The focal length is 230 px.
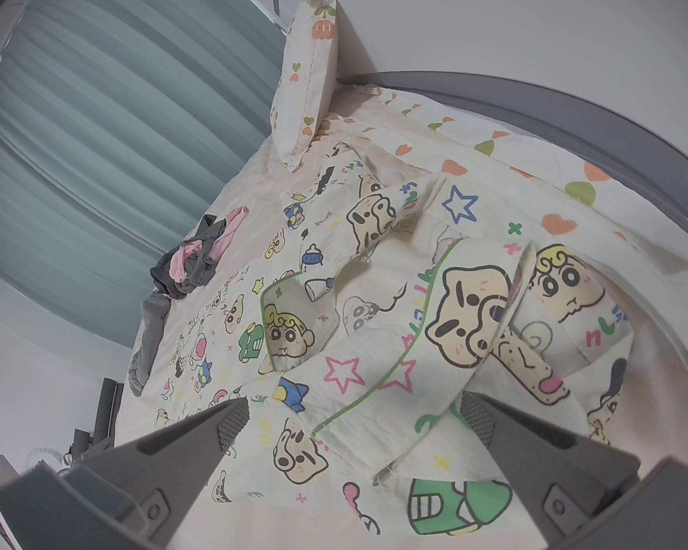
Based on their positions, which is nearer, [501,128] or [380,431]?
[380,431]

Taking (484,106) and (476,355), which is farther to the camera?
(484,106)

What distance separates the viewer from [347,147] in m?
0.289

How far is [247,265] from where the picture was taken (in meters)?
0.339

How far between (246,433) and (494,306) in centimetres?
20.8

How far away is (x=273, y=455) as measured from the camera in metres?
0.134

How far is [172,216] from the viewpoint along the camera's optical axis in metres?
1.381

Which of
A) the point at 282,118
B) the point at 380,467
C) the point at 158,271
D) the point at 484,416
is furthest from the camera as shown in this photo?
the point at 158,271

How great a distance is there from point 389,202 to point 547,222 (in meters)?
0.105

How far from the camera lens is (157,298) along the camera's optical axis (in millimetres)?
674

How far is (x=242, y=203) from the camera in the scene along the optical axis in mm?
570

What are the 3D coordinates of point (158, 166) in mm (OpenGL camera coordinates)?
(-1203, 715, -1143)

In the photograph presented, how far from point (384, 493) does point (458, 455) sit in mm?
46

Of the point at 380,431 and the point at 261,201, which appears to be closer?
the point at 380,431

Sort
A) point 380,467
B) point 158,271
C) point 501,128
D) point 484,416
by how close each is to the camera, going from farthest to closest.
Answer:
point 158,271 > point 501,128 > point 380,467 > point 484,416

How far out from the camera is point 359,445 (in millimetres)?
96

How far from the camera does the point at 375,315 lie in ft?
0.503

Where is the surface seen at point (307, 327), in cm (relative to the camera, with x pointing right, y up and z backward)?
(-3.0, -4.2, -17.9)

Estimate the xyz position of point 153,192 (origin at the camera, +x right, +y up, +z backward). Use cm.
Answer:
(-129.7, 58.0, -122.8)

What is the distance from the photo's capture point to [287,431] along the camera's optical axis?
0.443 feet

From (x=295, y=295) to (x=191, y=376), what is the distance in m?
0.283

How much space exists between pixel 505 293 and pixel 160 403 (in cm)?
52.8

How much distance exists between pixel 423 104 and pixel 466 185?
11.12 inches
